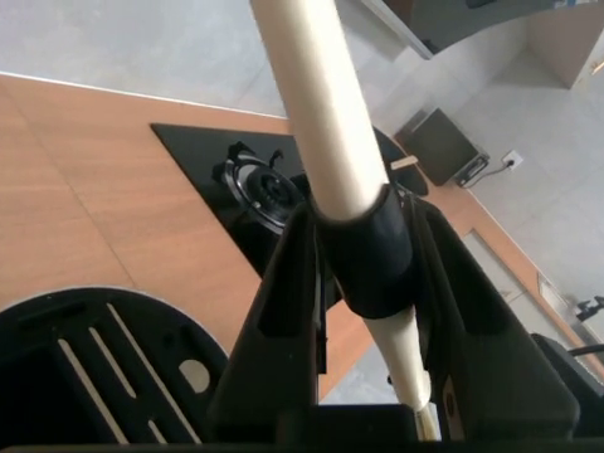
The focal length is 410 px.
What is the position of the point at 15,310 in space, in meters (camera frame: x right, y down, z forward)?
(-0.124, 0.036, 0.185)

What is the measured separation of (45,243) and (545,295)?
1745 mm

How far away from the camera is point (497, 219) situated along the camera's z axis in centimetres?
177.7

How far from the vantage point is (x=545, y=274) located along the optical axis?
67.54 inches

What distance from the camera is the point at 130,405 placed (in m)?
0.192

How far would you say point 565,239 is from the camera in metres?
1.656

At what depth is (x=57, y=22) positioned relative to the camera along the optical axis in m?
0.569

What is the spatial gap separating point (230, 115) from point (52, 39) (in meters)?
0.361

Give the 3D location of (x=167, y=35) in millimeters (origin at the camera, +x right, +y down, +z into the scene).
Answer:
(-216, -310, 680)

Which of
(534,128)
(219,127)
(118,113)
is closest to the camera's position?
(118,113)

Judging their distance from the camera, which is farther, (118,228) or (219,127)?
(219,127)

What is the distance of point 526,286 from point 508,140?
63.5cm

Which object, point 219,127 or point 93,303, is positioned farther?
point 219,127

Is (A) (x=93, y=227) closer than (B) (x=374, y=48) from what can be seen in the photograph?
Yes

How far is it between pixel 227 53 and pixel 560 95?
147.6cm

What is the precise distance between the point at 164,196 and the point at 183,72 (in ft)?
0.879

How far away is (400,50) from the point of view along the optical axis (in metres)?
1.074

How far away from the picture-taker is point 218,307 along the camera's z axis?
552 mm

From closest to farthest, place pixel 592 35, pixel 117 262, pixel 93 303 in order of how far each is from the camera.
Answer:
pixel 93 303, pixel 117 262, pixel 592 35

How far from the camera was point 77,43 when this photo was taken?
1.999 feet

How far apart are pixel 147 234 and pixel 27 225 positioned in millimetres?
138

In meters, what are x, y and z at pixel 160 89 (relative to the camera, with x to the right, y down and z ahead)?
(-0.255, -0.248, 0.762)

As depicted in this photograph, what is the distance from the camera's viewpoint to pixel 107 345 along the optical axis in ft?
0.667
